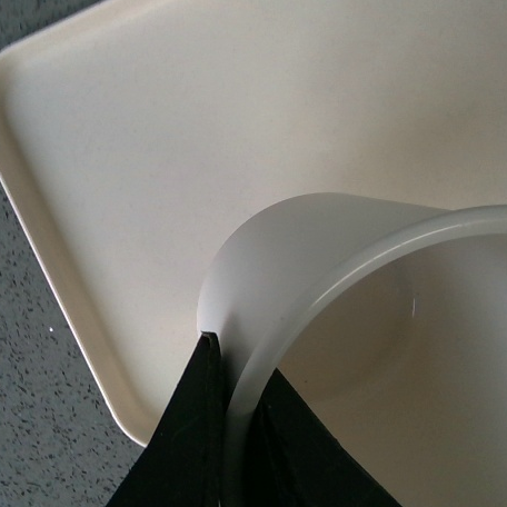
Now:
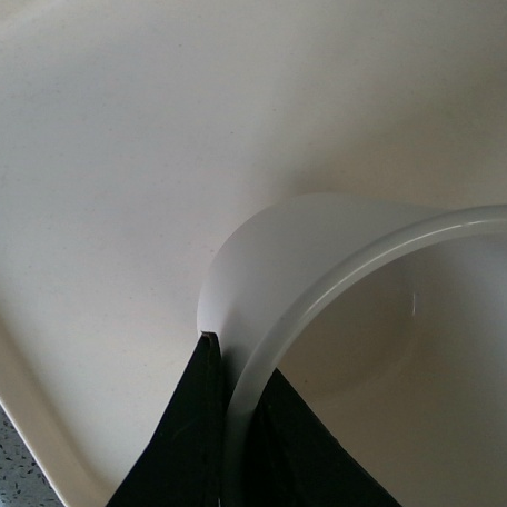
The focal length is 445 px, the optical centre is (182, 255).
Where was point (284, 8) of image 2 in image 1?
[315, 24]
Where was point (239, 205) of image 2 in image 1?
[275, 176]
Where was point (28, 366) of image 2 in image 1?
[96, 300]
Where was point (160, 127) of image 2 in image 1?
[215, 112]
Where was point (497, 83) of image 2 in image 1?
[484, 89]
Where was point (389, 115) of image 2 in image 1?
[397, 110]
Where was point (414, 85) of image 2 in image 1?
[417, 87]
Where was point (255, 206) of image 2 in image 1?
[287, 177]
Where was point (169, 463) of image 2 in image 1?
on the gripper
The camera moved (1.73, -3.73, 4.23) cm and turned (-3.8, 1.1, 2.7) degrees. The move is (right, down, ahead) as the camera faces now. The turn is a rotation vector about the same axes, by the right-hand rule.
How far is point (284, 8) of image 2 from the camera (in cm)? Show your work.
In image 1: (315, 24)
Lens distortion: small
With the camera's turn undone = (315, 24) rotated by (3.8, -1.1, -2.7) degrees = (299, -20)
Parallax in y = -20 − 8 = -28 px
Pixels from centre = -20 − 255 = -275 px
Depth = (focal length × move down − pixels from centre × move ahead) ÷ parallax = (445 × (-3.73) − (-275) × 4.23) ÷ (-28) = (-1659.85 − (-1163.25)) ÷ (-28) = -496.6 ÷ (-28) = 17.7 cm
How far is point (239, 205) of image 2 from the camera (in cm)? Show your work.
In image 1: (275, 176)
Lens distortion: small
With the camera's turn undone = (275, 176) rotated by (3.8, -1.1, -2.7) degrees = (263, 141)
Parallax in y = 141 − 205 = -64 px
Pixels from centre = 141 − 255 = -114 px
Depth = (focal length × move down − pixels from centre × move ahead) ÷ parallax = (445 × (-3.73) − (-114) × 4.23) ÷ (-64) = (-1659.85 − (-482.22)) ÷ (-64) = -1177.63 ÷ (-64) = 18.4 cm
